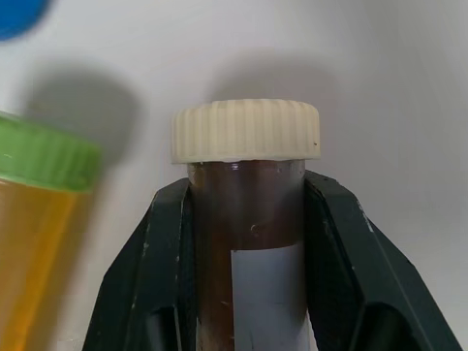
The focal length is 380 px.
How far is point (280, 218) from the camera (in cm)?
7.7
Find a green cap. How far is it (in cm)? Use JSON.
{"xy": [9, 147], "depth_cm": 8.3}
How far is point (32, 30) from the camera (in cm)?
11.0
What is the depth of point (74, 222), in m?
0.105
